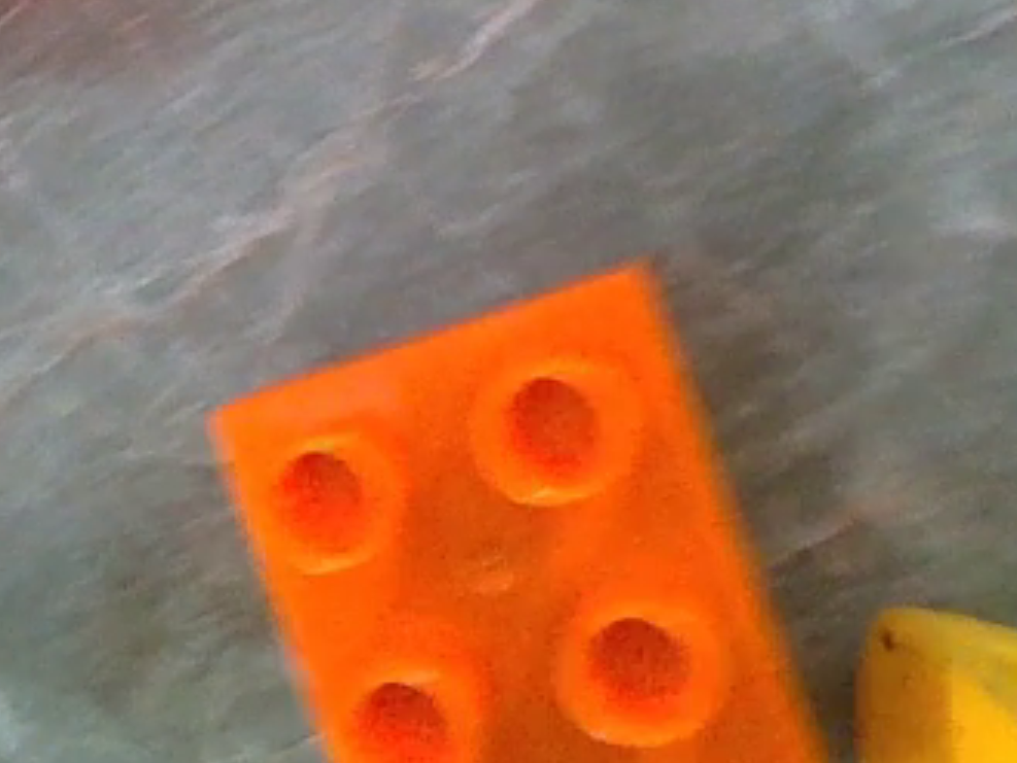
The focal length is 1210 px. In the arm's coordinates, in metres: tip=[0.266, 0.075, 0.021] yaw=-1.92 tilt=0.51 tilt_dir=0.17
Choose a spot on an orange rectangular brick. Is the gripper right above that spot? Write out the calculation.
Orange rectangular brick: pixel (554, 687)
Where the gripper would land: (400, 669)
Offset right in the picture ≈ 0.013 m
Offset up in the picture ≈ 0.004 m
Picture right, in the arm's axes = (cos(yaw), sin(yaw)) = (cos(-1.92), sin(-1.92)) = (-0.342, -0.940)
Picture up, in the arm's axes = (-sin(yaw), cos(yaw)) = (0.940, -0.342)
Move = offset right * picture right + offset up * picture up = 0.013 * (-0.342, -0.940) + 0.004 * (0.940, -0.342) = (-0.001, -0.014) m
New position = tip + move = (0.266, 0.075) + (-0.001, -0.014) = (0.265, 0.061) m
Length of the move = sqrt((-0.001)^2 + (-0.014)^2) = 0.014 m
Lined up (within 0.02 m)? 0.014 < 0.02, so yes
